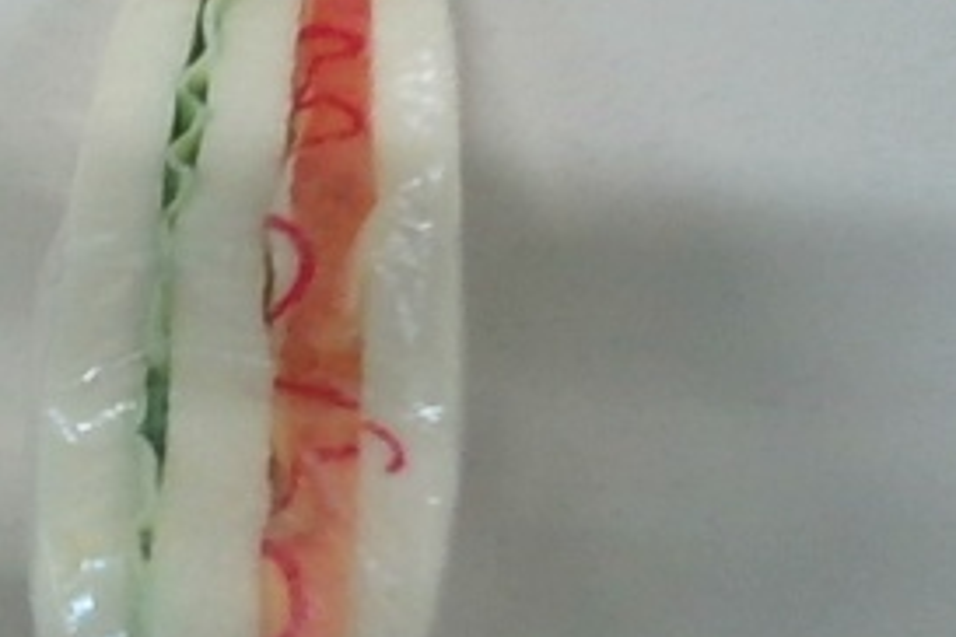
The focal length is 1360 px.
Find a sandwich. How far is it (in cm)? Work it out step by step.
Position in the image: (250, 460)
Endpoints: (34, 513), (454, 526)
Apparent size = sqrt((454 - 34)^2 + (526 - 513)^2) = 420 px
Physical size ≈ 4.7 cm
Depth = focal length * physical size / apparent size = 1360 * 4.7 / 420 = 15.2 cm
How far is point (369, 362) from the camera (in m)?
0.152
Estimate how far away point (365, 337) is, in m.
0.152
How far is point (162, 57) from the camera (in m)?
0.169
